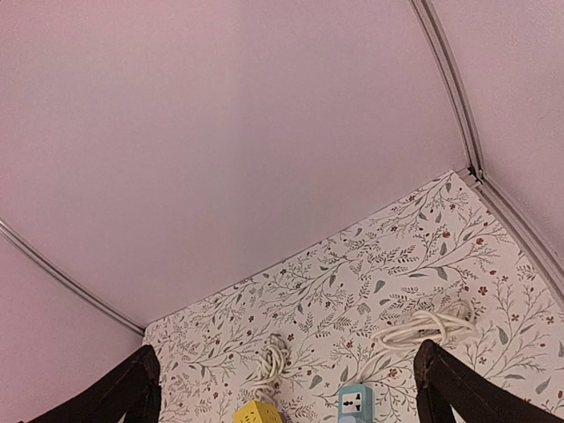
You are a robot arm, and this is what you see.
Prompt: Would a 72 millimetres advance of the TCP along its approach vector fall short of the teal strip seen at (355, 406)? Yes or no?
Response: yes

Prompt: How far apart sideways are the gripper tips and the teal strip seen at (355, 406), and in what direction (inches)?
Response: right: 4.5 inches

